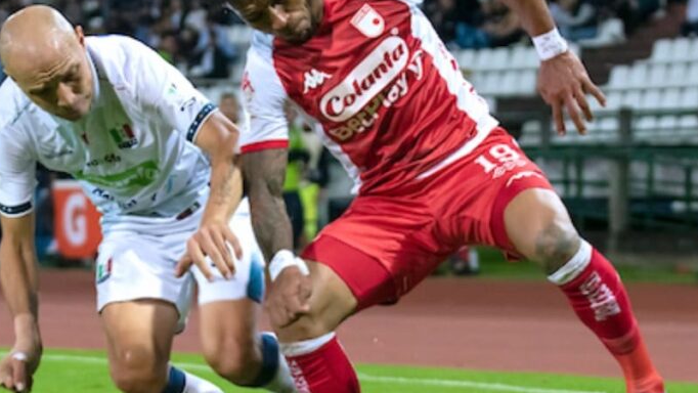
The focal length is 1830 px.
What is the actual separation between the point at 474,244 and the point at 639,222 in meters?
15.3

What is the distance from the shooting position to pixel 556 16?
25.1 meters

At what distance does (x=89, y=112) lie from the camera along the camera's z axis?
6.82 m

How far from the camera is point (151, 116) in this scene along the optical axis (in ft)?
22.9

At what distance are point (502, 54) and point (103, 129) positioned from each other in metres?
18.5

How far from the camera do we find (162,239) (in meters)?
7.45

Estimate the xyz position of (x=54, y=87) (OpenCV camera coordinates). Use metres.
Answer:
(-1.03, -0.38, 6.40)

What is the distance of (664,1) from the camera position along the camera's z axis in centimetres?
2495

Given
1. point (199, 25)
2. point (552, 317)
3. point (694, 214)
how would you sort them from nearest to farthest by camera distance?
point (552, 317) → point (694, 214) → point (199, 25)

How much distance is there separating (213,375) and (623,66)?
1374cm

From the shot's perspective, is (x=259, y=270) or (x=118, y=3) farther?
(x=118, y=3)

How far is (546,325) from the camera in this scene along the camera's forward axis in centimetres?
1558

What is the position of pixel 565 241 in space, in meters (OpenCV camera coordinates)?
(0.76, 0.16, 6.43)

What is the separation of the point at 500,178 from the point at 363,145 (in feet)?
1.75

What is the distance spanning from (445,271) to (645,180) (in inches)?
103

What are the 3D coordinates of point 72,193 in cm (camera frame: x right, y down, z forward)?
(-361, -3, 2377)

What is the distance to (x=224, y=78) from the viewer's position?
27388 mm

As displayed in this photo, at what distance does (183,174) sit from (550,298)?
11.4 metres

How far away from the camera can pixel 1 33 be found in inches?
254

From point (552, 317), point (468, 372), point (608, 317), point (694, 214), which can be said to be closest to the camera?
point (608, 317)

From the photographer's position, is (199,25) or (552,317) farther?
(199,25)

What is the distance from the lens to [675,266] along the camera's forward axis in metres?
21.3

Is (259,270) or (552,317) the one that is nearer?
(259,270)
